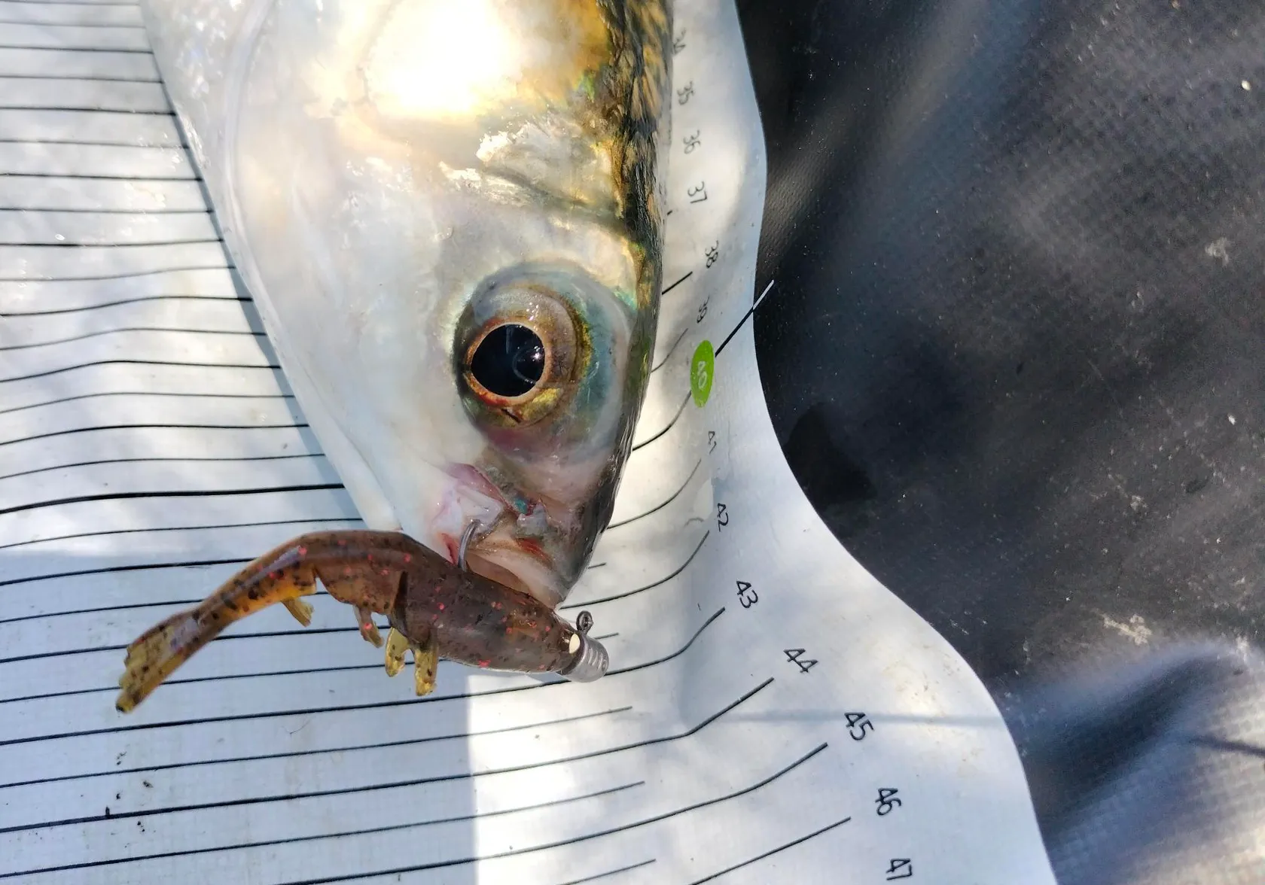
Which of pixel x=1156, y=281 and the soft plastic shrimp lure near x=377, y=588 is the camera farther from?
Pixel x=1156, y=281
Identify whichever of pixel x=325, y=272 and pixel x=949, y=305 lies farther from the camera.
Pixel x=949, y=305
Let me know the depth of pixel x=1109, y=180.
0.138 meters
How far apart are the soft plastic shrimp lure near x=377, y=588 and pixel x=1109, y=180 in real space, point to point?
0.129 meters
